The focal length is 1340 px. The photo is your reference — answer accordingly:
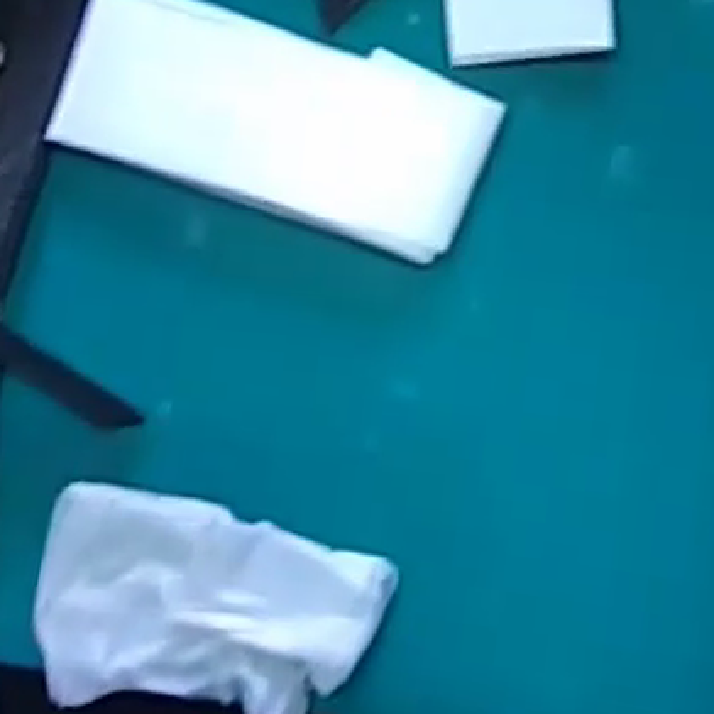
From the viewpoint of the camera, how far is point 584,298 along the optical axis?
39.2 centimetres

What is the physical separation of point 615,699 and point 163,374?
0.16 m

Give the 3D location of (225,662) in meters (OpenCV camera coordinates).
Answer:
(-0.039, 0.090, 0.401)

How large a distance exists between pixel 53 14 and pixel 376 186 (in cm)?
10.7

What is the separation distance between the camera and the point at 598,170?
0.39 m

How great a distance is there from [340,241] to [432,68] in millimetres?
56

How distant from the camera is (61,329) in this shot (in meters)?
0.40

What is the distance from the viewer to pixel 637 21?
38.0 cm

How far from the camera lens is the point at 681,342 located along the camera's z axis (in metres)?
0.39

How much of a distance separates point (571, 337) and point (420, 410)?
0.05 meters

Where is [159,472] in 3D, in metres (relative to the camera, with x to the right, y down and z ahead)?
(-0.059, 0.034, 0.403)

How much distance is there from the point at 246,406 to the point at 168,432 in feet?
0.08

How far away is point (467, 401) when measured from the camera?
394 millimetres

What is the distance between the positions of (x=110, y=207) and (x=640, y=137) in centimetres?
15.6

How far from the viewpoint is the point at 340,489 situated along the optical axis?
39.9 centimetres

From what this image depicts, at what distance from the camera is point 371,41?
0.39 meters

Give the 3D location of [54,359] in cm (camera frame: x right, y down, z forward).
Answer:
(-8.9, 0.1, 39.9)

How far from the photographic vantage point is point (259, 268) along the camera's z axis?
1.293 ft
